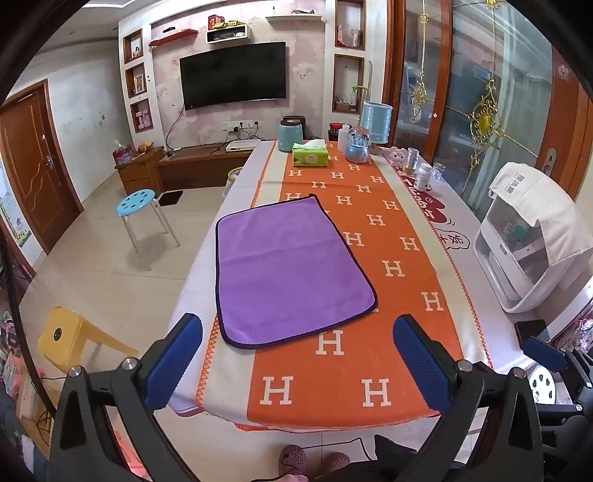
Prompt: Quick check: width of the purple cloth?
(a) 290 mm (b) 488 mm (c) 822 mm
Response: a

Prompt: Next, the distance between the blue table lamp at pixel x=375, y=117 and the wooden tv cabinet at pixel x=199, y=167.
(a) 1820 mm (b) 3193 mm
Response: a

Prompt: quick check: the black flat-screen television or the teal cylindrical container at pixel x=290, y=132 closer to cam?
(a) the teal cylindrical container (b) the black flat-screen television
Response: a

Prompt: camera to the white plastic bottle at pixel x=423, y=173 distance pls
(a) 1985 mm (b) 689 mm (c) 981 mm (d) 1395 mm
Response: b

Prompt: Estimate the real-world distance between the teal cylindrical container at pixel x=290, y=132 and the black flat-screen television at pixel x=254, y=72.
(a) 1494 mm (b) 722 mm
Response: a

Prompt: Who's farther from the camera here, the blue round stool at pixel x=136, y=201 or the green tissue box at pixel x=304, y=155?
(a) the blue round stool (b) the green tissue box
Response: a

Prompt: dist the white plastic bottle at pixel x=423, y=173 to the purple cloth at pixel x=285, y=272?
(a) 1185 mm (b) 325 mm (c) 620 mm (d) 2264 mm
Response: c

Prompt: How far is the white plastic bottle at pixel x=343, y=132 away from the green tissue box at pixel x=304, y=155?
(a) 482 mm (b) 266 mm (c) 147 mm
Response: b

